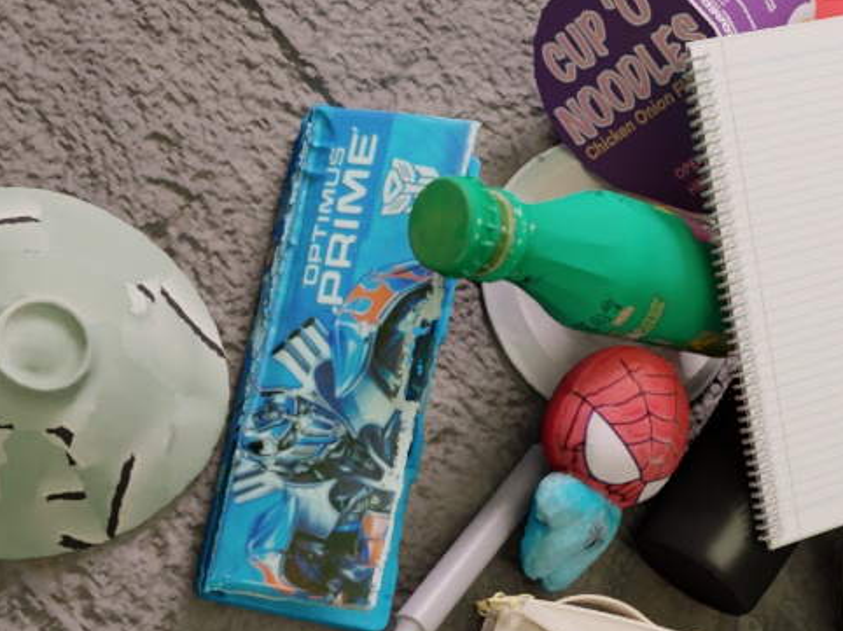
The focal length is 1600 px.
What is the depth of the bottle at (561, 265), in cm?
76.8
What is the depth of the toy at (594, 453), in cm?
79.5
